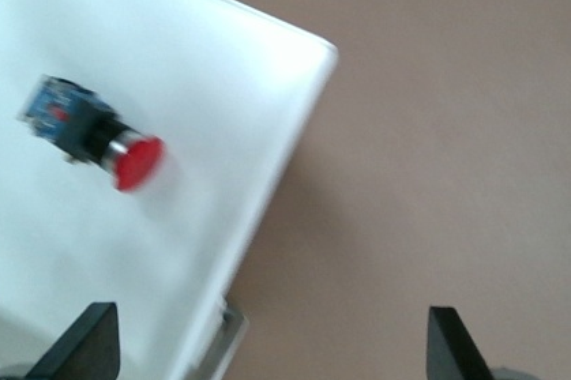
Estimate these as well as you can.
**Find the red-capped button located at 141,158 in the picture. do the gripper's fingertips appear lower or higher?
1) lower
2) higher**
1

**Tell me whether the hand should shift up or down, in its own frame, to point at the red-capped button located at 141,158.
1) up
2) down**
1

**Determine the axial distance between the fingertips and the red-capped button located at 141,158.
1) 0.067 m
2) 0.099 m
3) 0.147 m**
3

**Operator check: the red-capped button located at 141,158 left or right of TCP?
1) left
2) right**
1

